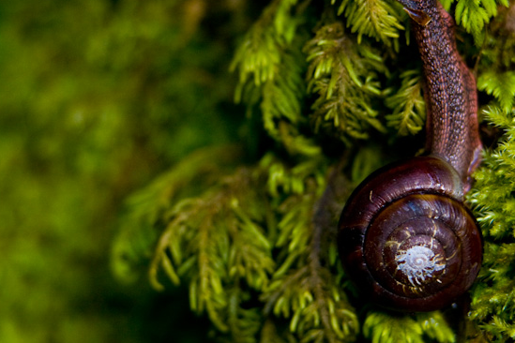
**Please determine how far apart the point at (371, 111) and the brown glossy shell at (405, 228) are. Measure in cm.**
~2.1 cm

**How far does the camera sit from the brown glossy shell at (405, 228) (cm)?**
~9.4 cm

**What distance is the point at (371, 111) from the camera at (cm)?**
~10.5 cm

